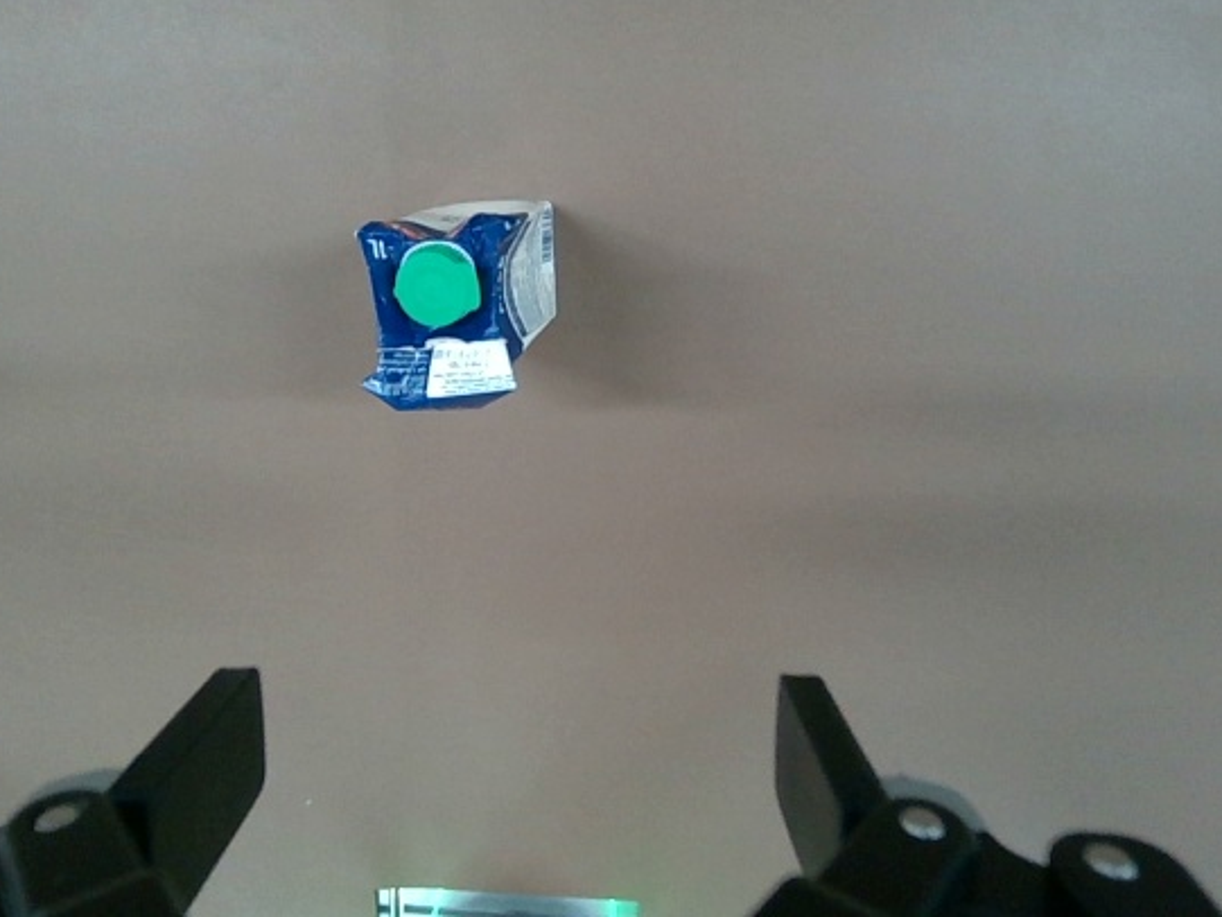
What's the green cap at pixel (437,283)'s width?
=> 1.3 inches
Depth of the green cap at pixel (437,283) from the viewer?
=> 13.4 inches
